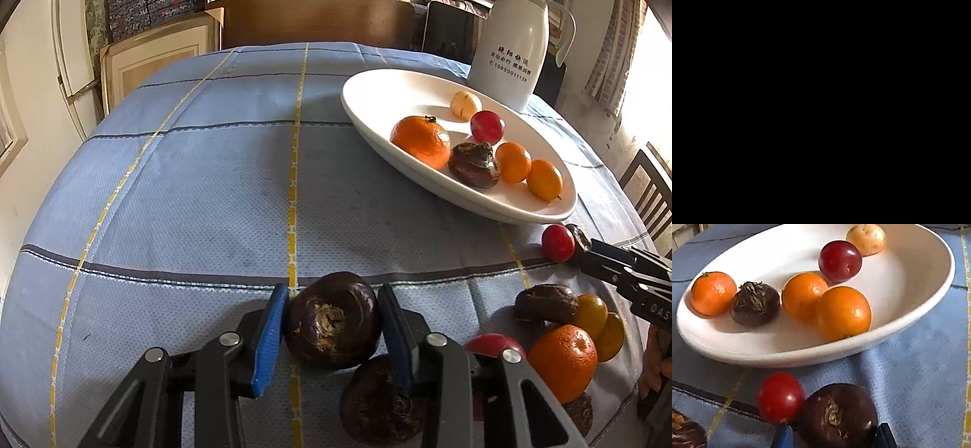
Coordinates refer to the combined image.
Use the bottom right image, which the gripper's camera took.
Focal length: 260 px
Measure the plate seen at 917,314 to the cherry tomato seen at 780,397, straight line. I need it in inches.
approx 3.5 inches
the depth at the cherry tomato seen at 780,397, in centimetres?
Looks like 13.7 centimetres.
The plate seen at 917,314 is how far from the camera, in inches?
5.6 inches.
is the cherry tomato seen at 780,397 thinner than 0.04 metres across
Yes
